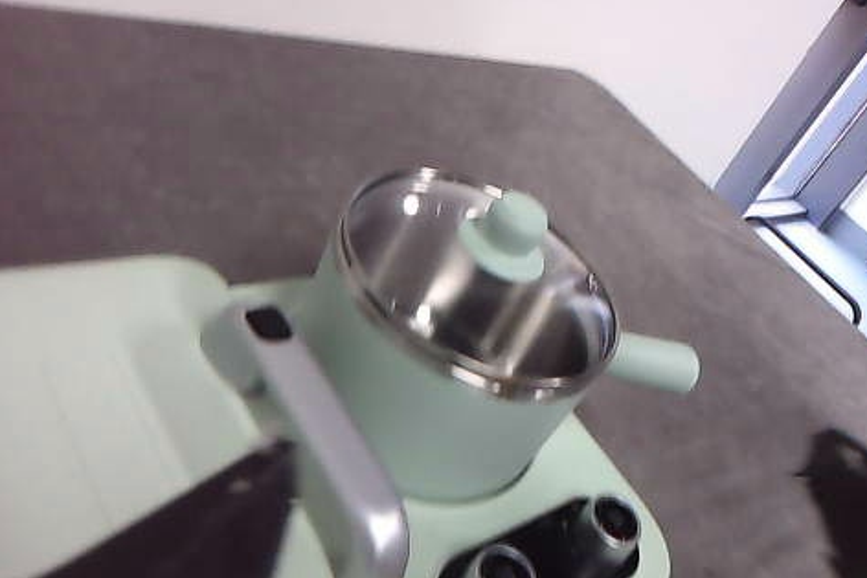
Measured along its longest side, the lid located at (458, 259) is about 15.1 centimeters.
